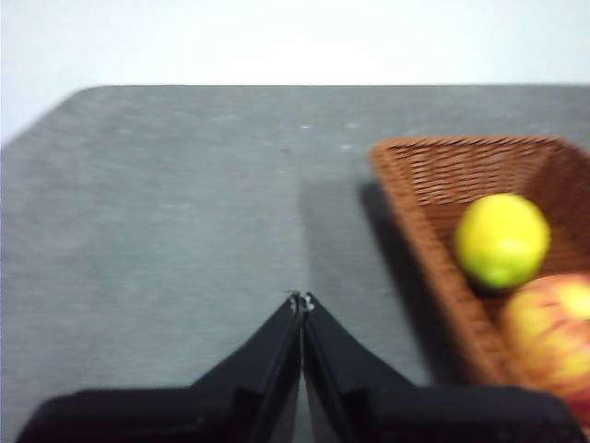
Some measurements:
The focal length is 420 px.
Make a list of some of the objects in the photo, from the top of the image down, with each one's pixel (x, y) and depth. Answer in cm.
- brown wicker basket: [428, 183], 38.8 cm
- red and yellow apple: [545, 325], 18.8 cm

